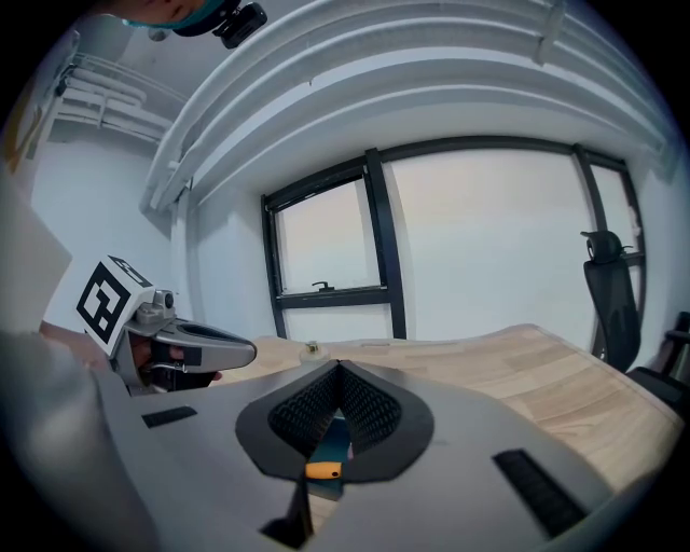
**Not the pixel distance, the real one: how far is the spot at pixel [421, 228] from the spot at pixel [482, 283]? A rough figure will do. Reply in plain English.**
Straight-line distance, the spot at pixel [421, 228] to the spot at pixel [482, 283]: 46 cm.

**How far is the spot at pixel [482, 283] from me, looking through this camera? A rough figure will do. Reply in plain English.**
The camera sees the spot at pixel [482, 283] at a depth of 73 cm.

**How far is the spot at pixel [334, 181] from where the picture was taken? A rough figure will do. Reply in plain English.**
Measured from the camera, the spot at pixel [334, 181] is 91 cm away.

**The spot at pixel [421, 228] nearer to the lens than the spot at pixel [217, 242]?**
yes

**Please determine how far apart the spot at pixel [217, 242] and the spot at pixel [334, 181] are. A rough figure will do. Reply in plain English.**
Measured in 3D, the distance from the spot at pixel [217, 242] to the spot at pixel [334, 181] is 95 cm.

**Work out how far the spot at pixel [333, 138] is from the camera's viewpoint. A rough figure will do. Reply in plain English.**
Seen from the camera, the spot at pixel [333, 138] lies at a depth of 69 cm.

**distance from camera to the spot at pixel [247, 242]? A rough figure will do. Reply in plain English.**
The picture puts the spot at pixel [247, 242] at a depth of 99 cm.

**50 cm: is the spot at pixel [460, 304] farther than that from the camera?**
yes

